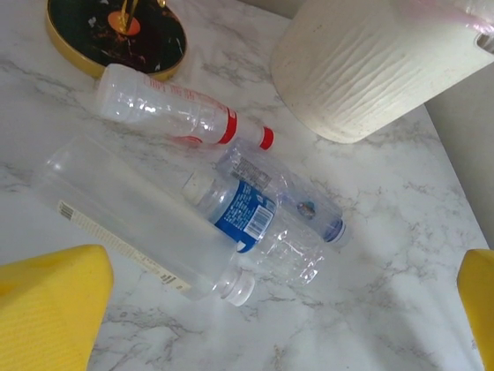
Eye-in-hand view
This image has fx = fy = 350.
What direction, left or right, puts the gripper in line with the barcode label located at <67, 211>?
Answer:
left
How far should the end effector advance along its axis to be level with the barcode label located at <67, 211> (inches)?
Answer:
~5.8 inches
